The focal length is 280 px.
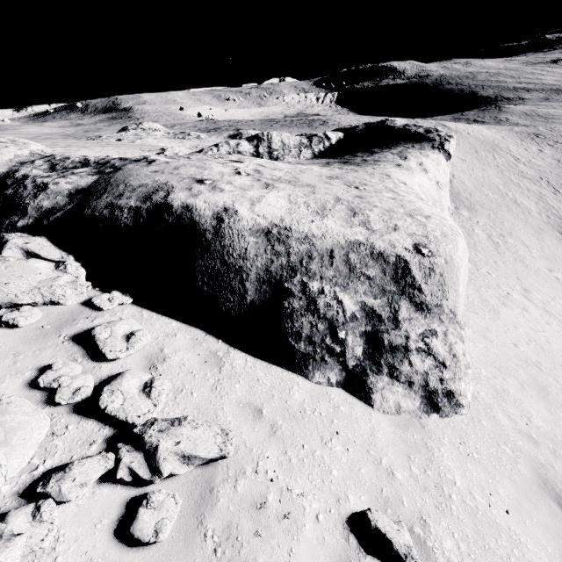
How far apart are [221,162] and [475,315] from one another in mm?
11919

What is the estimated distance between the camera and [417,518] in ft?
13.5

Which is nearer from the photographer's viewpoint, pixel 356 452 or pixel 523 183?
pixel 356 452

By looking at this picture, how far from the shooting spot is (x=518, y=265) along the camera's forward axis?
75.9ft

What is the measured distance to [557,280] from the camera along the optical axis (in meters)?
23.1

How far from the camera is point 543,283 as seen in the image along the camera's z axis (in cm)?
2158

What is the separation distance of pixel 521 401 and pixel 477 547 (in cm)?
489

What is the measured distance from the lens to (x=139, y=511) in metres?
3.29

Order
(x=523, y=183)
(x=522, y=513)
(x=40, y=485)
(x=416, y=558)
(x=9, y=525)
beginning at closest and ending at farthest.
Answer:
1. (x=9, y=525)
2. (x=40, y=485)
3. (x=416, y=558)
4. (x=522, y=513)
5. (x=523, y=183)

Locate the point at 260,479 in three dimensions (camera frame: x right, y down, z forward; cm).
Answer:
(-30, 283, 402)

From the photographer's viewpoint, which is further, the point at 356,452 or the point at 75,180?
the point at 75,180

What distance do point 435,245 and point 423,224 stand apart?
846 millimetres

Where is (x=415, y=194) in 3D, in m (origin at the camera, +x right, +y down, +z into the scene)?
(5.35, -3.43, 11.16)

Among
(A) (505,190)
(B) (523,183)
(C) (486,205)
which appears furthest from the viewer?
(B) (523,183)

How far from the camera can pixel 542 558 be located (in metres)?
4.08

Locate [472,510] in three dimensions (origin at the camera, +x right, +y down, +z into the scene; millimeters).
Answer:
(3019, 3614, 4422)

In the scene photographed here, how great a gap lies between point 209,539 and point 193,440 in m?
1.09

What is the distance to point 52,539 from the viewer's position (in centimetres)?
300

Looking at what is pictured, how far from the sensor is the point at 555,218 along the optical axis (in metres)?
32.6

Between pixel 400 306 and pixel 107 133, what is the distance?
80.4 meters

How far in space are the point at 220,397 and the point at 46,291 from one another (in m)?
4.12

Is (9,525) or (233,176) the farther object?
(233,176)

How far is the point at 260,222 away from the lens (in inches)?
259
